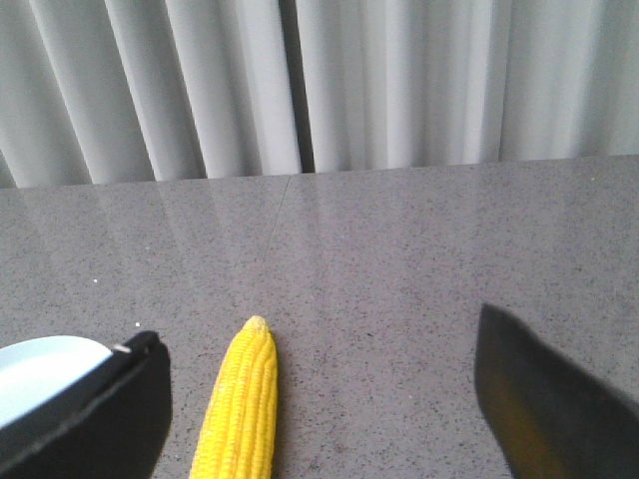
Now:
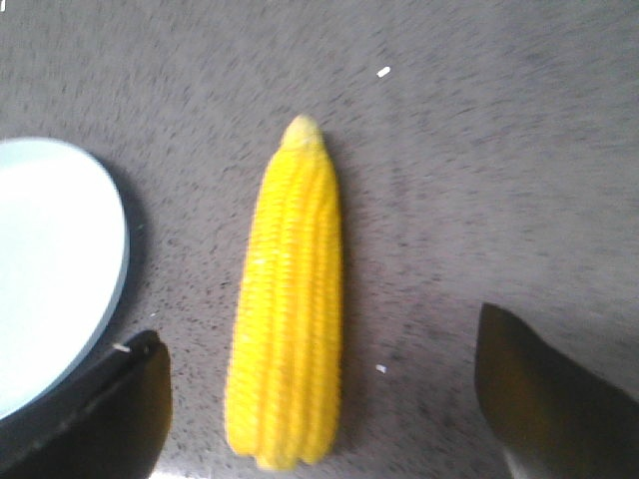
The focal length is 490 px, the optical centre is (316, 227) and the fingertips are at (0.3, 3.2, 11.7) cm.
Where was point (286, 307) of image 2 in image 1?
[239, 411]
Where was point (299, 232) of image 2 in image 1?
[250, 371]
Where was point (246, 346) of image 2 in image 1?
[208, 437]
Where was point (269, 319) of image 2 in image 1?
[226, 418]
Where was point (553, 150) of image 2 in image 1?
[416, 337]
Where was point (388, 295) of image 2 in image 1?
[309, 427]
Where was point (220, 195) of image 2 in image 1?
[192, 371]
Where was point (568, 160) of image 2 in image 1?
[424, 342]
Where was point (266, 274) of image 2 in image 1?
[226, 394]
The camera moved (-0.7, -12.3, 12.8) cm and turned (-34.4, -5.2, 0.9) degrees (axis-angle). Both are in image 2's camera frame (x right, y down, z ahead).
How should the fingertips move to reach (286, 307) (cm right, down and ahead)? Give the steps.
Same point in image 1: (239, 411)
Lens distortion: small
With the camera's turn undone = (239, 411) rotated by (34.4, 5.2, -0.9) degrees = (288, 107)
Parallax in y = 107 - 307 = -200 px
Pixels from centre = 107 - 227 = -120 px
Depth = (focal length * move down - pixels from centre * move ahead) / parallax = (490 * (-12.3) - (-120) * 12.8) / (-200) = (-6027 - (-1536)) / (-200) = -4491 / (-200) = 22.5 cm
Right of the camera = (x - centre x) * depth / focal length = (286 - 316) * 22.5 / 490 = -1.4 cm
Down from the camera = (y - centre y) * depth / focal length = (307 - 227) * 22.5 / 490 = 3.7 cm
From the fingertips = (right, down, depth) - fingertips = (-1.4, 3.7, 22.5) - (0.3, 3.2, 11.7) = (-1.7, 0.5, 10.8) cm
Would closing now pinch that exact spot? no
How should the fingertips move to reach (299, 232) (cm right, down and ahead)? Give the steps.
Same point in image 1: (250, 371)
Lens distortion: small
With the camera's turn undone = (250, 371) rotated by (34.4, 5.2, -0.9) degrees = (296, 68)
Parallax in y = 68 - 232 = -164 px
Pixels from centre = 68 - 227 = -159 px
Depth = (focal length * move down - pixels from centre * move ahead) / parallax = (490 * (-12.3) - (-159) * 12.8) / (-164) = (-6027 - (-2035.2)) / (-164) = -3991.8 / (-164) = 24.3 cm
Right of the camera = (x - centre x) * depth / focal length = (299 - 316) * 24.3 / 490 = -0.8 cm
Down from the camera = (y - centre y) * depth / focal length = (232 - 227) * 24.3 / 490 = 0.2 cm
From the fingertips = (right, down, depth) - fingertips = (-0.8, 0.2, 24.3) - (0.3, 3.2, 11.7) = (-1.1, -3.0, 12.6) cm
Would closing now pinch that exact spot? no
